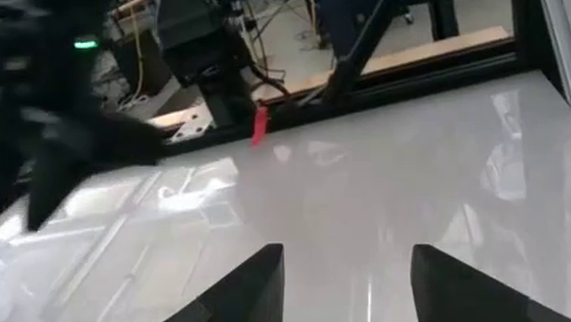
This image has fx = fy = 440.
Of the two, the spot at <406, 191> and the spot at <172, 20>, the farther is the spot at <172, 20>.
The distance from the camera to the spot at <485, 105> is 16.8 inches.
The camera sees the spot at <237, 85> at a depth of 21.3 inches.
Along the camera's viewing axis, the spot at <191, 4> is 18.8 inches out.
Of the two, the spot at <526, 228> and the spot at <43, 236>, the one nearest the camera is the spot at <526, 228>.
